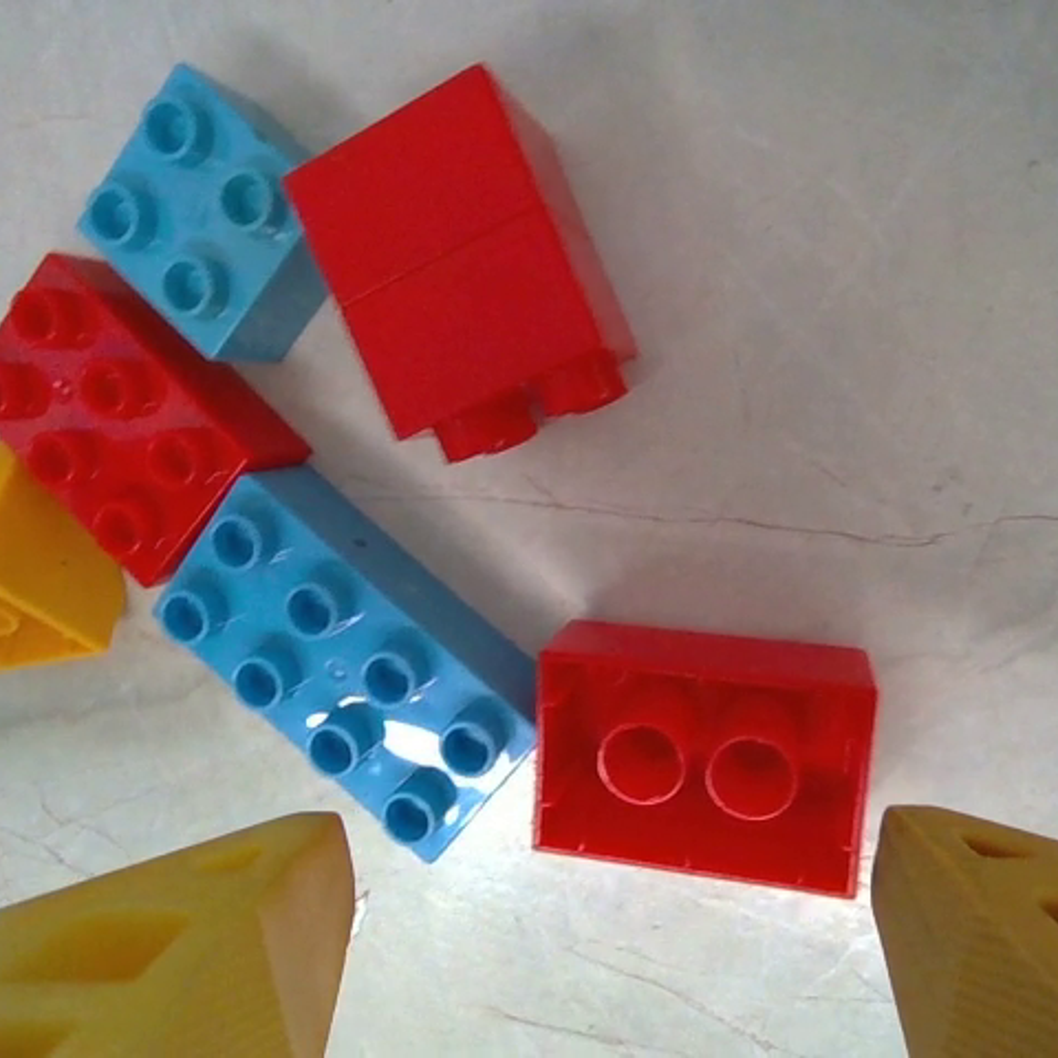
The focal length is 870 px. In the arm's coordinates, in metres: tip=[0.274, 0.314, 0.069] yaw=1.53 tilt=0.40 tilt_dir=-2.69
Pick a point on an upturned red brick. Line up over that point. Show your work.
Upturned red brick: pixel (706, 757)
Spot straight below the gripper: (654, 747)
Error right in the picture ≈ 0.007 m
Error up in the picture ≈ -0.001 m
Picture right, in the arm's axes = (cos(yaw), sin(yaw)) = (cos(1.53), sin(1.53)) = (0.041, 0.999)
Picture up, in the arm's axes = (-sin(yaw), cos(yaw)) = (-0.999, 0.041)
Move = error right × picture right + error up × picture up = 0.007 × (0.041, 0.999) + (-0.001) × (-0.999, 0.041) = (0.001, 0.007) m
New position = tip + move = (0.274, 0.314) + (0.001, 0.007) = (0.275, 0.321) m
Length of the move = √(0.001² + 0.007²) = 0.007 m
Lined up already (within 0.02 m)? 0.007 < 0.02, so yes
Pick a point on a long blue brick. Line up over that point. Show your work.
Long blue brick: pixel (344, 649)
Spot straight below the gripper: (654, 747)
Error right in the picture ≈ -0.050 m
Error up in the picture ≈ 0.013 m
Picture right, in the arm's axes = (cos(yaw), sin(yaw)) = (cos(1.53), sin(1.53)) = (0.041, 0.999)
Picture up, in the arm's axes = (-sin(yaw), cos(yaw)) = (-0.999, 0.041)
Move = error right × picture right + error up × picture up = -0.050 × (0.041, 0.999) + 0.013 × (-0.999, 0.041) = (-0.015, -0.049) m
New position = tip + move = (0.274, 0.314) + (-0.015, -0.049) = (0.259, 0.265) m
Length of the move = √((-0.015)² + (-0.049)²) = 0.051 m
Lined up already (within 0.02 m)? 0.051 ≥ 0.02, so no
